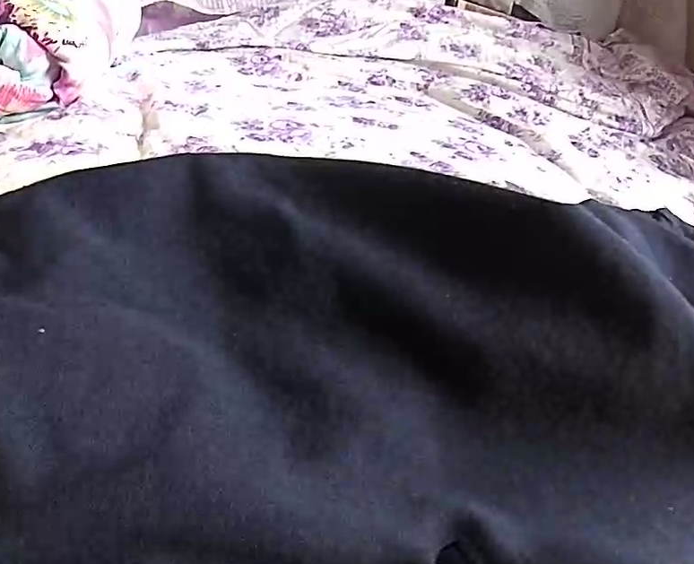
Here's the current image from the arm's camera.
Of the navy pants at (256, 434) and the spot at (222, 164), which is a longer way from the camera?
spot at (222, 164)

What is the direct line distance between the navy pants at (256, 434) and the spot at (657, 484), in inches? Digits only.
4.1

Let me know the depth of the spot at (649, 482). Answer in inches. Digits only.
4.7

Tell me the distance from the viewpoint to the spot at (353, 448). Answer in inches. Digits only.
4.4

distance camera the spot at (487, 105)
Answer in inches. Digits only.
24.8

